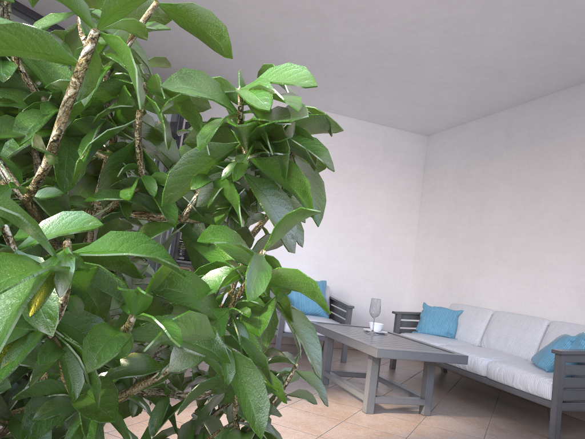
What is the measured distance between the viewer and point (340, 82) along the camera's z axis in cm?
533

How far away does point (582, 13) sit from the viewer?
3492 millimetres

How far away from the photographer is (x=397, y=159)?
6.67m

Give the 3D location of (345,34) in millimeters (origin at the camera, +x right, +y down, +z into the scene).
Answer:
(442, -1552, 4242)

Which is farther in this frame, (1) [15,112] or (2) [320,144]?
(1) [15,112]

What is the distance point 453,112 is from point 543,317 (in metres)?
2.47

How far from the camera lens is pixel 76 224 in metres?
0.24

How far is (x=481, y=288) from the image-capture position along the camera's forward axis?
212 inches

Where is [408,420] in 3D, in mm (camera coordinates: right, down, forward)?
(782, 1351, 3409)

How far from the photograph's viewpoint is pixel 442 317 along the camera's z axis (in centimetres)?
526

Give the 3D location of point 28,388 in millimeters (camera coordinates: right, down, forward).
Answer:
(-147, 95, 283)

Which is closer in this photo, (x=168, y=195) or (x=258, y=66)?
(x=168, y=195)

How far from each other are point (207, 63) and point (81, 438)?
537 centimetres

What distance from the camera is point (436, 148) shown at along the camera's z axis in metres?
6.59

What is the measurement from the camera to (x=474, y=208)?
571 centimetres

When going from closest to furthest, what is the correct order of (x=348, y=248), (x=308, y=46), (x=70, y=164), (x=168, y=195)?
(x=168, y=195) < (x=70, y=164) < (x=308, y=46) < (x=348, y=248)

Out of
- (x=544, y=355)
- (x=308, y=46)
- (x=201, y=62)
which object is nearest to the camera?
(x=544, y=355)

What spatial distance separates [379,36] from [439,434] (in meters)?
3.05

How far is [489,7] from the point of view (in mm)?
3569

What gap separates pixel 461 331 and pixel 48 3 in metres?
4.92

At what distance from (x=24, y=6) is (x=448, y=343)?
195 inches

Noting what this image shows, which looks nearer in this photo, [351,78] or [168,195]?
[168,195]

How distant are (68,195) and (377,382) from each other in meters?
4.31
